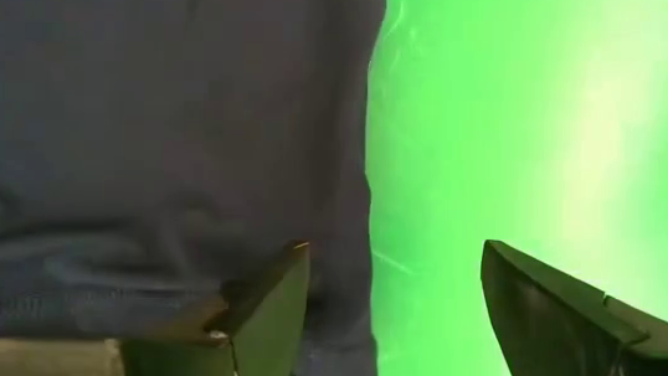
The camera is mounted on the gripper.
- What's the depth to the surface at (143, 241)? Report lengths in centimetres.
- 14.1 centimetres.
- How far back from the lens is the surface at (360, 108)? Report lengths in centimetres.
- Its depth is about 14.8 centimetres.
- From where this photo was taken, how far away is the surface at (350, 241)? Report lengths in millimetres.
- Around 149 millimetres.
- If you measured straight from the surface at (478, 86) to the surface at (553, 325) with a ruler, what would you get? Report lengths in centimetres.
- Approximately 11.3 centimetres.
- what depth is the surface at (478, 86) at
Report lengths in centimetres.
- Around 16.0 centimetres.
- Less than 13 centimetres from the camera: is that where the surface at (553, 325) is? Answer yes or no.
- Yes
